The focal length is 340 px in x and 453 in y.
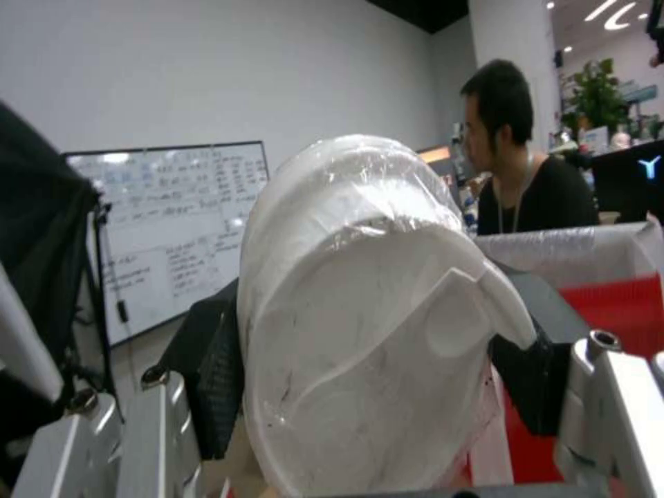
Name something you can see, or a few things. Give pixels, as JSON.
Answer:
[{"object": "cup", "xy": [360, 326]}]

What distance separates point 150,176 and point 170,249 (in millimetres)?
382

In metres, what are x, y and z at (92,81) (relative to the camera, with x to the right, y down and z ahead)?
(-1.495, -0.806, 2.103)

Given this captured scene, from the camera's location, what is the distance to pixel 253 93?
303.7cm

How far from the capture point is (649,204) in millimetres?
1163

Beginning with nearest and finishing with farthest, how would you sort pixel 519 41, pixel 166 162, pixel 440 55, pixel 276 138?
pixel 166 162 → pixel 276 138 → pixel 519 41 → pixel 440 55

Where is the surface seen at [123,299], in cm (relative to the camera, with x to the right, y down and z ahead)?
(-125.1, 21.5, 203.1)

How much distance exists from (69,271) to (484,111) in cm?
121.9

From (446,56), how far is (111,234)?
210.26 inches

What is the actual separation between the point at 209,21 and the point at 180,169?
3.470 feet

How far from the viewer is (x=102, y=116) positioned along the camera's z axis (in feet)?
6.980

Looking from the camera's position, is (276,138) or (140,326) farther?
(276,138)

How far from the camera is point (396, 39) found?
5121 millimetres

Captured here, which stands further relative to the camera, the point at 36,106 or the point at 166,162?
the point at 166,162

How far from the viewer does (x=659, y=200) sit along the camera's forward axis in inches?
45.05

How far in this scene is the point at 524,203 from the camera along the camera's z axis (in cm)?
100.7

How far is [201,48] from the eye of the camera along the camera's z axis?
268.2cm

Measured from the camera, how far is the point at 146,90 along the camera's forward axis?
92.29 inches
